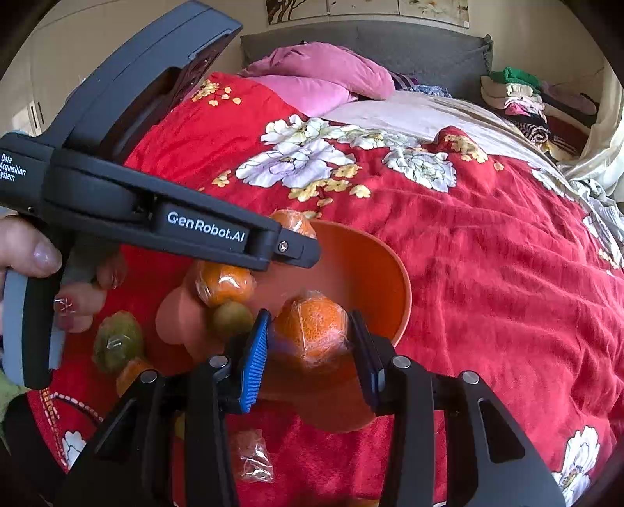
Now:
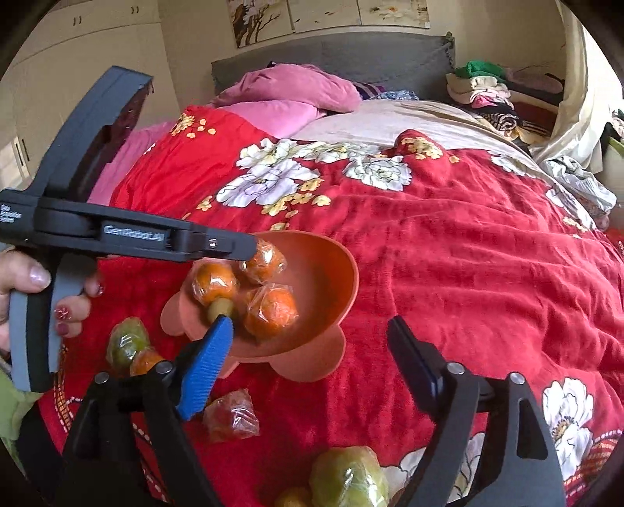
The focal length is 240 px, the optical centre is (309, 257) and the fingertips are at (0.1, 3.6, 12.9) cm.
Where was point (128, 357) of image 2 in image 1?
[118, 362]
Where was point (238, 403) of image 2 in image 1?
[250, 447]
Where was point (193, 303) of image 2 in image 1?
[197, 304]
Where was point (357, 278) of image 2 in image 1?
[410, 296]
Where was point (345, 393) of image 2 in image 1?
[380, 442]
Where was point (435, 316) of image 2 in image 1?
[485, 353]
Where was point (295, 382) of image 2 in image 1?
[321, 424]
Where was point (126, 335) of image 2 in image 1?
[116, 335]
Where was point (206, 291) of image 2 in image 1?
[213, 292]
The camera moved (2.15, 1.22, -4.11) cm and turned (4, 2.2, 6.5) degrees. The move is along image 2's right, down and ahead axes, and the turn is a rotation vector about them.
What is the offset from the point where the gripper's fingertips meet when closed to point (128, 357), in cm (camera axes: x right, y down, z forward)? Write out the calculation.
Match in image 1: (118, 362)
Lens distortion: too large to triangulate
Depth by eye ≈ 14.3 cm
Right of the camera ≈ -15.0 cm
Down from the camera ≈ 8.3 cm
Offset = (right, down, depth) - fingertips = (-15.0, 8.3, 14.3) - (0.1, 3.6, 12.9) = (-15.1, 4.7, 1.4) cm
Between the fingers? no
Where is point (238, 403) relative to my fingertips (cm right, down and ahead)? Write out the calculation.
Match in image 1: (250, 447)
Lens distortion: too large to triangulate
Depth by eye ≈ 11.9 cm
Right of the camera ≈ -4.2 cm
Down from the camera ≈ 8.7 cm
Offset = (right, down, depth) - fingertips = (-4.2, 8.7, 11.9) - (0.1, 3.6, 12.9) = (-4.3, 5.1, -1.0) cm
Between the fingers? no
